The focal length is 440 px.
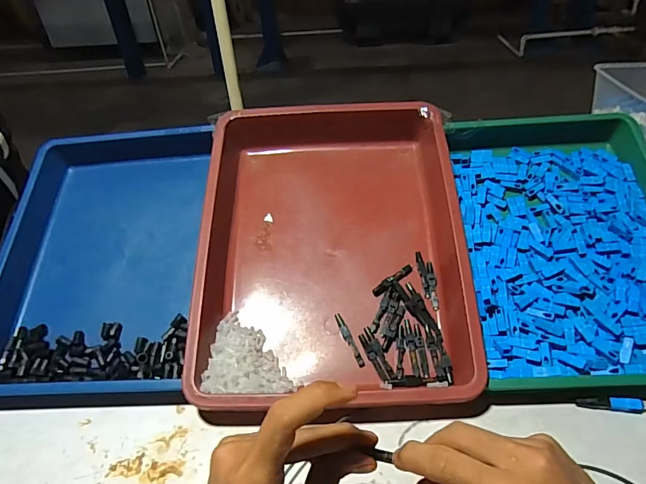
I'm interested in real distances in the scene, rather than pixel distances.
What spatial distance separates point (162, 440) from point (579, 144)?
1.850ft

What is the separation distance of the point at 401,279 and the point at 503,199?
157 mm

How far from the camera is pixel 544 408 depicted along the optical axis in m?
0.387

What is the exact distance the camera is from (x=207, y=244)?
0.453m

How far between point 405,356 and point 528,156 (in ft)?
0.960

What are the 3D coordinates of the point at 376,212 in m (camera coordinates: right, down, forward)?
(0.063, -0.034, 0.523)

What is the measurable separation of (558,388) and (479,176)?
0.824ft

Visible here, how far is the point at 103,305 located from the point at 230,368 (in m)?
0.177

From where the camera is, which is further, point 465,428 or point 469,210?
point 469,210

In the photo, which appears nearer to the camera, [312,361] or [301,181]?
[312,361]

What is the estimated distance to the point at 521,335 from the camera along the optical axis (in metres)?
0.410

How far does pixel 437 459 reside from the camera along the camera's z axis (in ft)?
0.772

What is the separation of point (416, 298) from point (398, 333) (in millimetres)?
43

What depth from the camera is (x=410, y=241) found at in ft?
1.620

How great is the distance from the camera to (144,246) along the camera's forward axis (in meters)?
0.516

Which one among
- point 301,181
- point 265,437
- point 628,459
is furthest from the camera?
point 301,181

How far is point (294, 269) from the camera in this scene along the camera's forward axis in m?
0.488

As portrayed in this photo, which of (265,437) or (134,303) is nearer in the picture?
(265,437)

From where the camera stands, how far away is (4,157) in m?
0.516

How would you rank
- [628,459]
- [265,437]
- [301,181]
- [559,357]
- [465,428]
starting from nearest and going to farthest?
[265,437] → [465,428] → [628,459] → [559,357] → [301,181]

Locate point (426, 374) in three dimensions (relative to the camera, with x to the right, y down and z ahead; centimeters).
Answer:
(10.0, 12.8, 41.7)

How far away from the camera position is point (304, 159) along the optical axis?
56.4cm

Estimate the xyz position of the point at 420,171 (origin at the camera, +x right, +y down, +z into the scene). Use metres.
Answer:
(0.119, -0.085, 0.538)
